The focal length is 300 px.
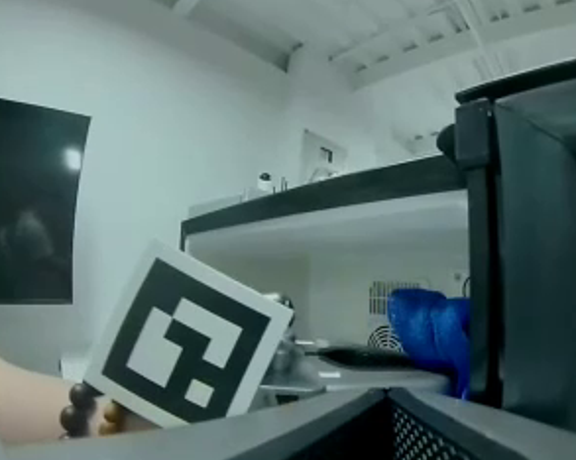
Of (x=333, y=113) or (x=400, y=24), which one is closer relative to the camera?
(x=400, y=24)

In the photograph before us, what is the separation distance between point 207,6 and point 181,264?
2.52 meters

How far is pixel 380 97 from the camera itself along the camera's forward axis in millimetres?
2855

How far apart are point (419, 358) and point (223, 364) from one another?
0.389 feet

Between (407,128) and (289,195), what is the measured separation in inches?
147.12

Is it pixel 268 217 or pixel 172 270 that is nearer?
pixel 172 270

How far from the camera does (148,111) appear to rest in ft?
5.67

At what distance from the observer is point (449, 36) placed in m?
1.81

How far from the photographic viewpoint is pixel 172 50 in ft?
5.95

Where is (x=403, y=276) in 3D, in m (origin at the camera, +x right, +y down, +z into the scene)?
(0.151, 0.062, 0.370)

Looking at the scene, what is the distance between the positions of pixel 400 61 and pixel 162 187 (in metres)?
2.01

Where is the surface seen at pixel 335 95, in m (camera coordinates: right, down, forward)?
(0.357, -1.162, 2.443)

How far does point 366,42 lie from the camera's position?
2105 mm

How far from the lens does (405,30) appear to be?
74.97 inches

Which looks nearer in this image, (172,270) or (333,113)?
(172,270)

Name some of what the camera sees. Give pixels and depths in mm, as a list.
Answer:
- cloth (431, 327): 150 mm

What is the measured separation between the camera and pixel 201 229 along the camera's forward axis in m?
0.37

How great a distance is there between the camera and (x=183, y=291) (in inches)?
4.54
